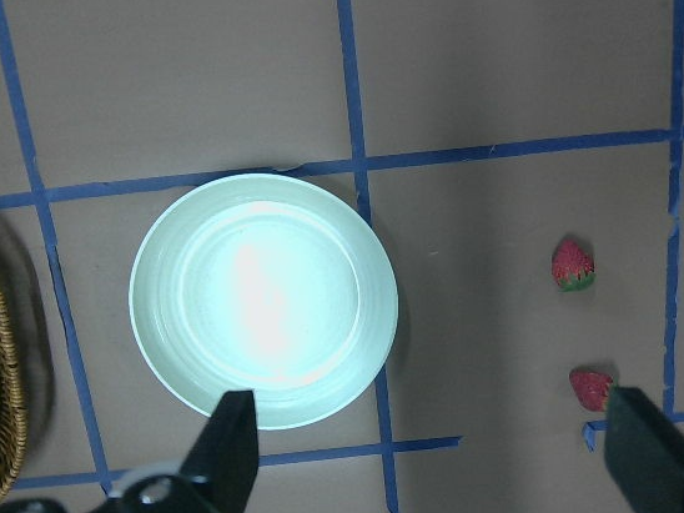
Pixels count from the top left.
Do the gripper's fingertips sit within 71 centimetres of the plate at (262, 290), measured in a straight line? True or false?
True

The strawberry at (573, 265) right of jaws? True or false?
True

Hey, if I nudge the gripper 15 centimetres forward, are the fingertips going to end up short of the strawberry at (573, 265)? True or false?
True

